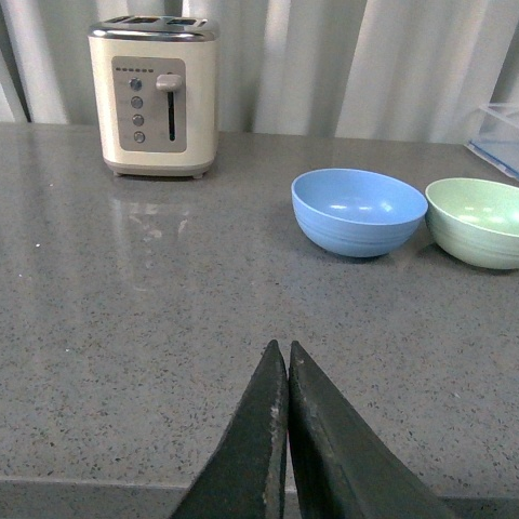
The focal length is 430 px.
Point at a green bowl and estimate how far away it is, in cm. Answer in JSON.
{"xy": [498, 222], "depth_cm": 46.2}
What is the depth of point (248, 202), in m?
0.53
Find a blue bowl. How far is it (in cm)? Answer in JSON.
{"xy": [358, 211], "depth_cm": 47.9}
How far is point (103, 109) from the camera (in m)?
0.53
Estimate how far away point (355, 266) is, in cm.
41.7
